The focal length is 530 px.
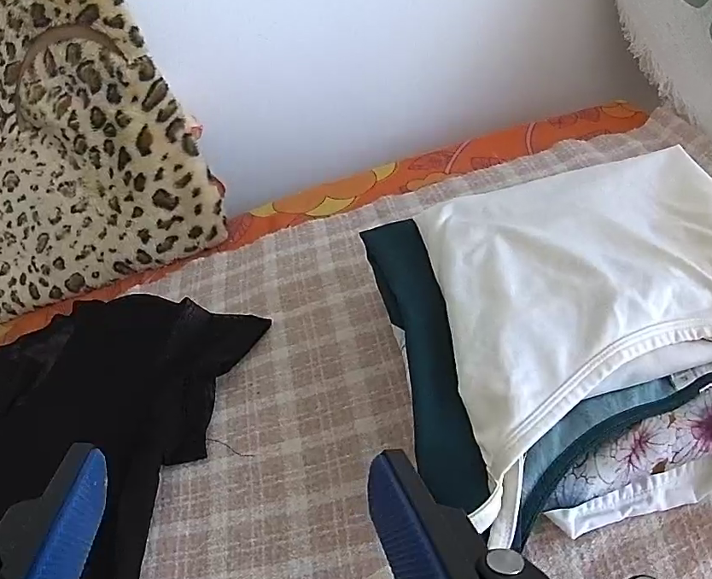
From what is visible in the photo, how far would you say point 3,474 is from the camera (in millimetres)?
348

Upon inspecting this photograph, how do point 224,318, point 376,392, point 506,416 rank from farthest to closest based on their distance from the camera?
point 224,318 > point 376,392 > point 506,416

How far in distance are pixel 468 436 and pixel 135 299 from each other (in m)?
0.36

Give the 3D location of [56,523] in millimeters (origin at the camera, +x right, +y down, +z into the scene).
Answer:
(-49, 40, 73)

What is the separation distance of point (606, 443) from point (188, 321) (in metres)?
0.33

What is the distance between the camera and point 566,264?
0.876 ft

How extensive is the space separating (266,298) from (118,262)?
192mm

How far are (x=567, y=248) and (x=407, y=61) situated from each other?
380 millimetres

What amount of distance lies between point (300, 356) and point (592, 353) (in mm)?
210

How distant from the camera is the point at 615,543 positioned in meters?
0.23

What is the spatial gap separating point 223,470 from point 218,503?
0.02 meters

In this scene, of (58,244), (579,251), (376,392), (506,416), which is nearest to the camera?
(506,416)

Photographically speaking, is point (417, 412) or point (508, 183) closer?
point (417, 412)

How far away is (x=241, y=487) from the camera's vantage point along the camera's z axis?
30.3 cm

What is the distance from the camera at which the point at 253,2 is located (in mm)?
494

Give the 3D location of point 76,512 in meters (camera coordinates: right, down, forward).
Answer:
(-0.050, 0.042, 0.081)

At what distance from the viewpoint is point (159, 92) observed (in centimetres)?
45.3

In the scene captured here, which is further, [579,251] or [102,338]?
[102,338]

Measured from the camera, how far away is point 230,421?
345mm

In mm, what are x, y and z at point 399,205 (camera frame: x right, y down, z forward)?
(41, -76, 479)

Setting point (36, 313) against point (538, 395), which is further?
point (36, 313)

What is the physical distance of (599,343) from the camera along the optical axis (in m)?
0.23

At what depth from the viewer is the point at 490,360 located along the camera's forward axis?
243mm
